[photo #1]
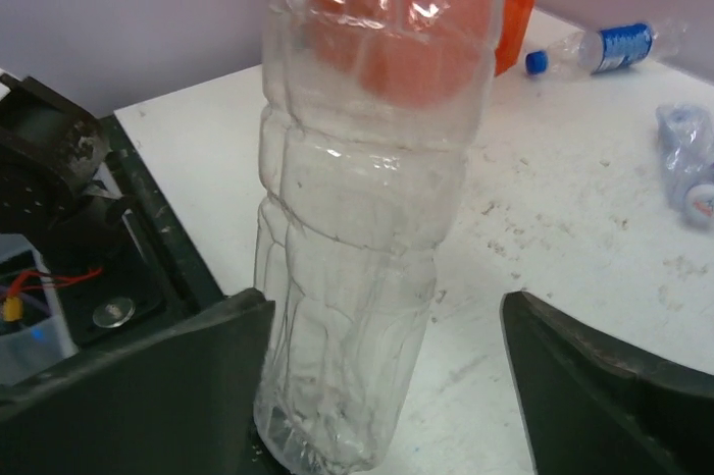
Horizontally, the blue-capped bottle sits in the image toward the right.
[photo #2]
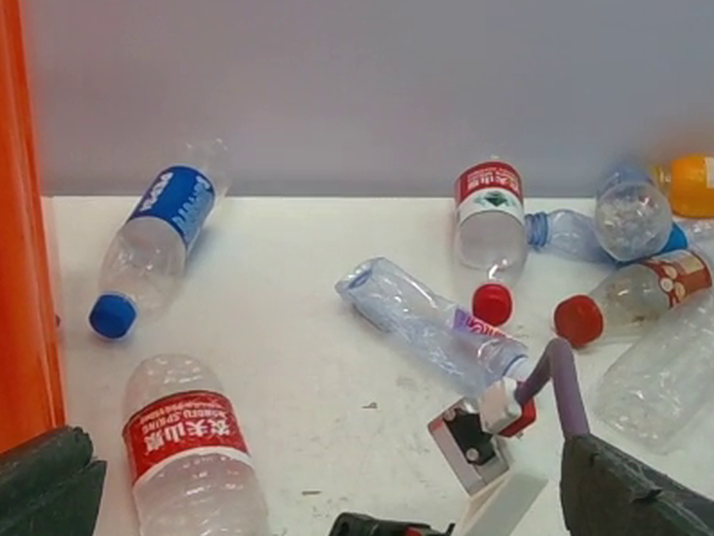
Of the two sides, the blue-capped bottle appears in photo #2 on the left.
